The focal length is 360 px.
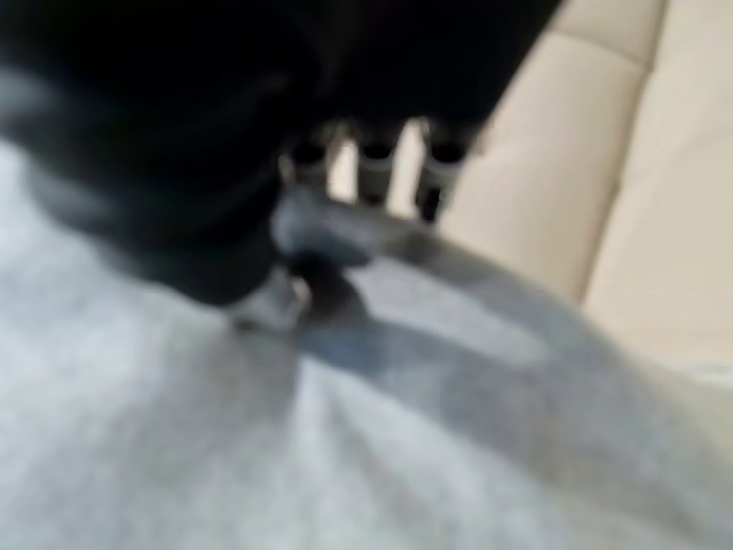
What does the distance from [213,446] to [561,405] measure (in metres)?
0.084

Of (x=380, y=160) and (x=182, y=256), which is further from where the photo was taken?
(x=380, y=160)

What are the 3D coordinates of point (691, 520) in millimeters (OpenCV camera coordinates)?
(76, 51, 79)

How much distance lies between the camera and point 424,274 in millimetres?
106

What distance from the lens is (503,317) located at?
0.100m

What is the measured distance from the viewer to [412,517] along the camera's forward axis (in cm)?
7.6

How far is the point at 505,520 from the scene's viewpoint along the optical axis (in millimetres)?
77

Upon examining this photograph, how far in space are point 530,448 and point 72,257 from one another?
132 mm

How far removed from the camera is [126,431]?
82mm

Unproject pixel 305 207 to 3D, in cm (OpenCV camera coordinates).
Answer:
(-1.3, -2.6, 11.0)

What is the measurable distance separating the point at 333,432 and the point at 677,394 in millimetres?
90

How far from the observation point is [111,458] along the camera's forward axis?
0.078 metres

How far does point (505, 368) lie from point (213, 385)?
74 mm

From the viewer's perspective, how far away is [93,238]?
0.060m

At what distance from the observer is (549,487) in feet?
0.265

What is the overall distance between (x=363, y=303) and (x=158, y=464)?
6.2 centimetres

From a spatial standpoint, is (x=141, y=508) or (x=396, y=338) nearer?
(x=141, y=508)

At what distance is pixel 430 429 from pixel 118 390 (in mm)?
75

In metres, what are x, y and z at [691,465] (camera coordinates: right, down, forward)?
(0.080, 0.041, 0.084)

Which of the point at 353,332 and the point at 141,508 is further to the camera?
the point at 353,332

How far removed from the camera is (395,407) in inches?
3.49
